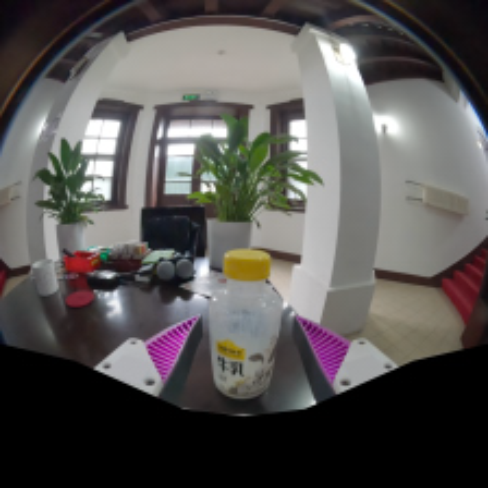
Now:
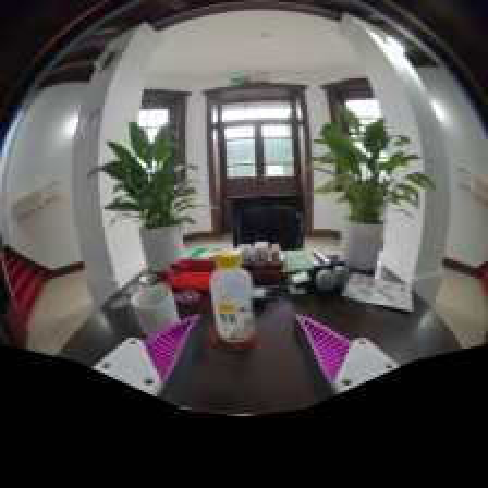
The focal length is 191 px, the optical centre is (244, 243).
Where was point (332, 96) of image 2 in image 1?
[275, 116]
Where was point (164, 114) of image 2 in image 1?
[116, 125]
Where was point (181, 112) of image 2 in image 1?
[131, 125]
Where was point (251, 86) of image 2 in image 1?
[200, 103]
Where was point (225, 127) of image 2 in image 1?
[169, 143]
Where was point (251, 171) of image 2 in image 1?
[186, 188]
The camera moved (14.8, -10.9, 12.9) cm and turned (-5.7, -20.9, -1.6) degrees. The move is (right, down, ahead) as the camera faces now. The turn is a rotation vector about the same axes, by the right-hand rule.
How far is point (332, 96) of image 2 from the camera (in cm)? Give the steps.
In image 1: (275, 116)
Lens distortion: too large to triangulate
Depth ≈ 256.1 cm
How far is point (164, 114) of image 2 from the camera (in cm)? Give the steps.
In image 1: (116, 125)
Lens distortion: too large to triangulate
Depth ≈ 324.9 cm
